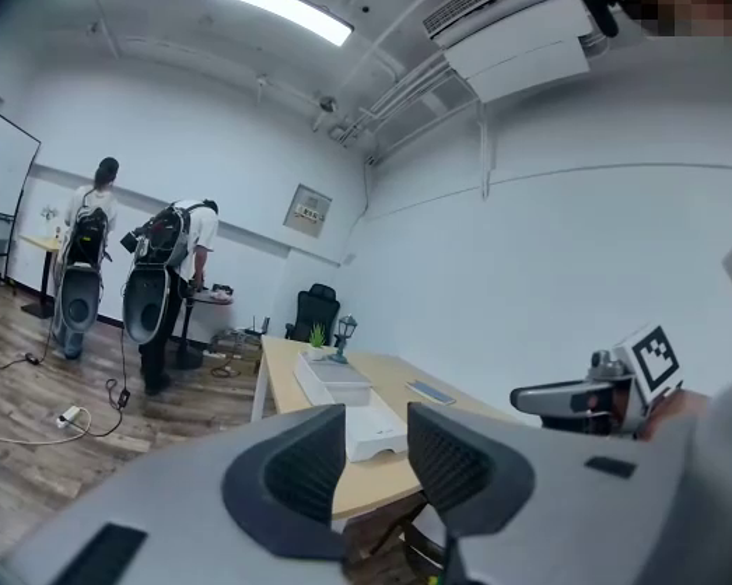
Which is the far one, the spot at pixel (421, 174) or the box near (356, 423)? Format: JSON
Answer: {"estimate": "spot at pixel (421, 174)"}
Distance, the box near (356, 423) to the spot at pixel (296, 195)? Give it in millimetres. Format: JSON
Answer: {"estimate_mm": 2568}
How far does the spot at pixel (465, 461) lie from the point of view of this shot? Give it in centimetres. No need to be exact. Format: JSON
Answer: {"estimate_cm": 6}
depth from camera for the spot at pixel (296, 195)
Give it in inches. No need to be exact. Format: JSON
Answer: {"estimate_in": 94}
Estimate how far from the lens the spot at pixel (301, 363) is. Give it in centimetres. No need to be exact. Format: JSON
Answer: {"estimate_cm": 70}
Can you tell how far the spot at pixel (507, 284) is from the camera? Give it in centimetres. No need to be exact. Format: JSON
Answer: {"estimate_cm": 107}
